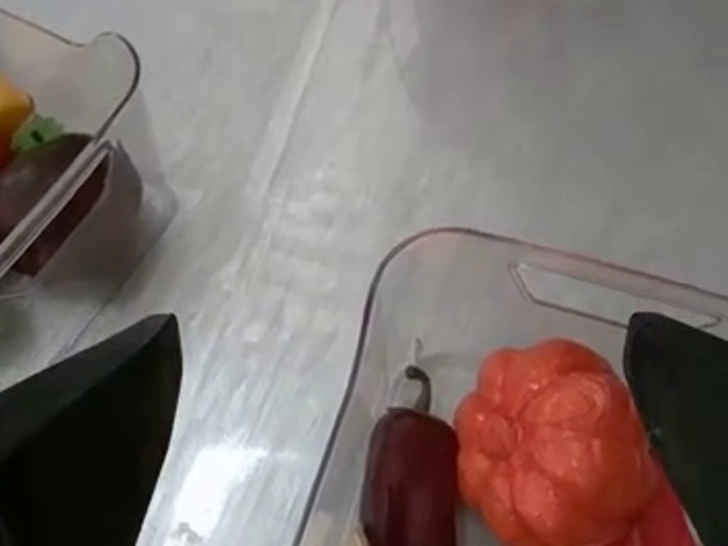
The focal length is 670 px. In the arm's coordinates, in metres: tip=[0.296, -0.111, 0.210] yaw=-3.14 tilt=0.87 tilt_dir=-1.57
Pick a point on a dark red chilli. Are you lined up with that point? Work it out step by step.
Dark red chilli: at (407, 485)
Going straight down, the gripper lands at: (364, 511)
Error right in the image ≈ 0.018 m
Error up in the image ≈ 0.009 m
Image right, in the arm's axes = (cos(yaw), sin(yaw)) = (cos(-3.14), sin(-3.14)) = (-1.000, -0.002)
Image up, in the arm's axes = (-sin(yaw), cos(yaw)) = (0.002, -1.000)
Move = error right · image right + error up · image up = 0.018 · (-1.000, -0.002) + 0.009 · (0.002, -1.000) = (-0.018, -0.009) m
New position = tip + move = (0.296, -0.111) + (-0.018, -0.009) = (0.278, -0.120) m
Distance to move = √((-0.018)² + (-0.009)²) = 0.02012 m
Lined up (within 0.02 m)? 0.02012 ≥ 0.02, so no
